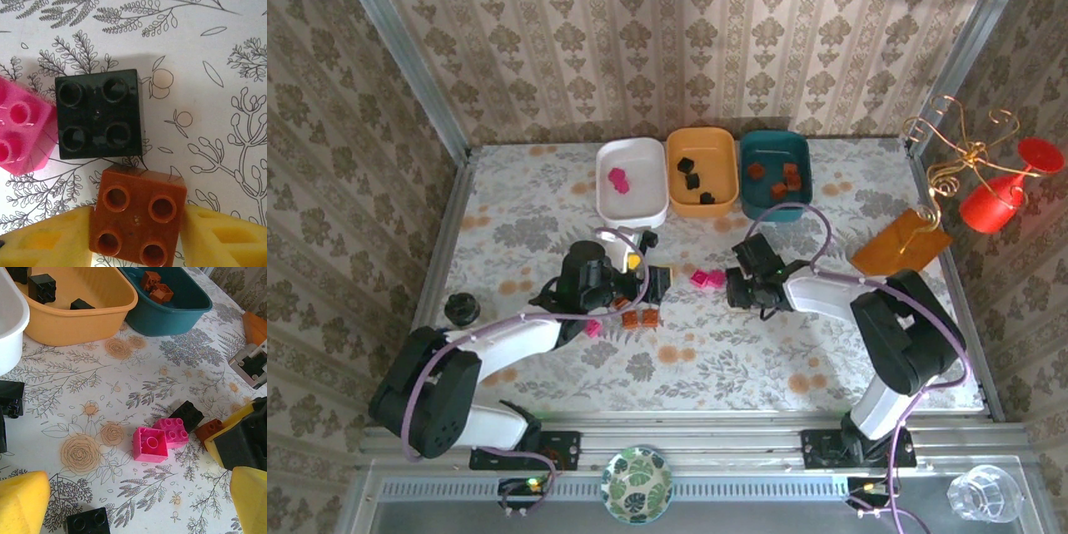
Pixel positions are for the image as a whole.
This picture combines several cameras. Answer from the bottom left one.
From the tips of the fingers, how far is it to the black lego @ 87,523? About 10.4 cm
